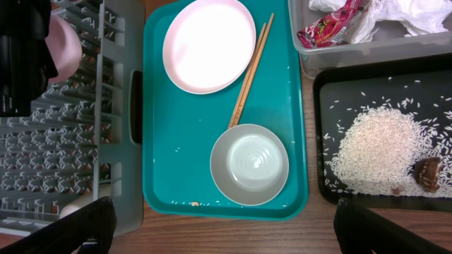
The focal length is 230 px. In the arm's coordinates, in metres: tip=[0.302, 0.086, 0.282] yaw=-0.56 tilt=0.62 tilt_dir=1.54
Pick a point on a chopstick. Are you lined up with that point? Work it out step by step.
Chopstick: pixel (250, 75)
Going straight down, the gripper lands at: (285, 166)
Error right in the picture: about -0.059 m
Error up in the picture: about 0.152 m
Picture right, in the arm's axes = (cos(yaw), sin(yaw)) = (cos(-0.56), sin(-0.56)) = (0.847, -0.531)
Picture up, in the arm's axes = (-sin(yaw), cos(yaw)) = (0.531, 0.847)
Move = error right * picture right + error up * picture up = -0.059 * (0.847, -0.531) + 0.152 * (0.531, 0.847) = (0.031, 0.160) m
Target = tip + move = (0.302, 0.086) + (0.031, 0.160) = (0.333, 0.246) m
Length of the move = sqrt(0.031^2 + 0.160^2) = 0.163 m
Lined up (within 0.02 m)? 0.163 >= 0.02, so no
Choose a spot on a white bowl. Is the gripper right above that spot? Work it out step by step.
White bowl: pixel (248, 156)
Going straight down, the gripper lands at: (285, 166)
Error right in the picture: about -0.061 m
Error up in the picture: about 0.013 m
Picture right, in the arm's axes = (cos(yaw), sin(yaw)) = (cos(-0.56), sin(-0.56)) = (0.847, -0.531)
Picture up, in the arm's axes = (-sin(yaw), cos(yaw)) = (0.531, 0.847)
Move = error right * picture right + error up * picture up = -0.061 * (0.847, -0.531) + 0.013 * (0.531, 0.847) = (-0.045, 0.043) m
Target = tip + move = (0.302, 0.086) + (-0.045, 0.043) = (0.257, 0.129) m
Length of the move = sqrt((-0.045)^2 + 0.043^2) = 0.062 m
Lined up (within 0.02 m)? 0.062 >= 0.02, so no
